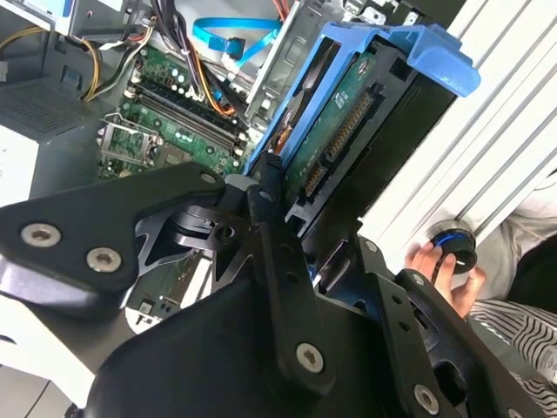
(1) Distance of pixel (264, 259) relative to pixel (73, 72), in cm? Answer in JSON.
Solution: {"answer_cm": 47.0}
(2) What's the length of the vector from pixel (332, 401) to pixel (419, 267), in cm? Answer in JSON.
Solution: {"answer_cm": 46.1}
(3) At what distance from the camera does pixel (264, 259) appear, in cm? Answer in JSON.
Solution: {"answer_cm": 8.4}
